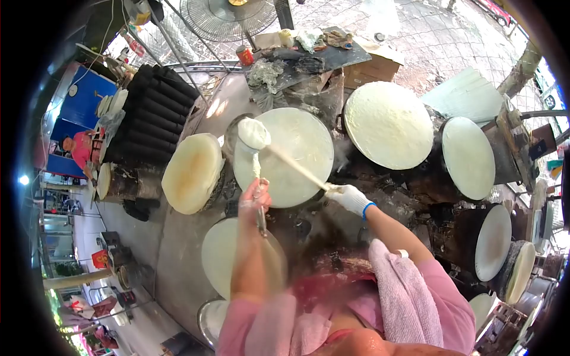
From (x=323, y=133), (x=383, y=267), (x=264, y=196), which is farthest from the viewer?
(x=323, y=133)

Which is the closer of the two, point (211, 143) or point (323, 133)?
point (323, 133)

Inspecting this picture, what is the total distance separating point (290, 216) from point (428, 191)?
0.763 meters

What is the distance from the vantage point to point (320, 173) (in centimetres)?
63.3

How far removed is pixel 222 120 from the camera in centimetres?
173.2

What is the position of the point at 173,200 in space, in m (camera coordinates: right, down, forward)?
(-0.634, 0.056, 0.768)

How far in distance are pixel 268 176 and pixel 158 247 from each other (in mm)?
2028

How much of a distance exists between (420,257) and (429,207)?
2.849 ft

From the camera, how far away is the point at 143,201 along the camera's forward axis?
1.595 metres

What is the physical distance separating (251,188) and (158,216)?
2.086 meters

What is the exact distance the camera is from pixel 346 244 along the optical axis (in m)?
1.388

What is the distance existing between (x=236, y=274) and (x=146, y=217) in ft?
7.418

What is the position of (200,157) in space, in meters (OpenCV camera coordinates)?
(-0.450, -0.147, 0.739)

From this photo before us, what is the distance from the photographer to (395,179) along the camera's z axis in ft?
3.456

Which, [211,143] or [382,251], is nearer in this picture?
[382,251]

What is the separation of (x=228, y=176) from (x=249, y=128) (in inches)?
16.79

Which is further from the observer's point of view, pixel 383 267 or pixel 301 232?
pixel 301 232

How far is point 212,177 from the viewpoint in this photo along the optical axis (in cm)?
70.2

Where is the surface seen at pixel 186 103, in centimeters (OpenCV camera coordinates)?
(-107.3, -82.5, 135.7)

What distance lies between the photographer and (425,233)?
1.198m

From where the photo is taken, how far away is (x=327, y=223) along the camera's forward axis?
1.412 metres

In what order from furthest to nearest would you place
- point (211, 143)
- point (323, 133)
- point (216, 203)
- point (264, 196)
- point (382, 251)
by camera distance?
point (216, 203) > point (211, 143) > point (323, 133) > point (264, 196) > point (382, 251)

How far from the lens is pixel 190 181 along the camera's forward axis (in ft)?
2.444
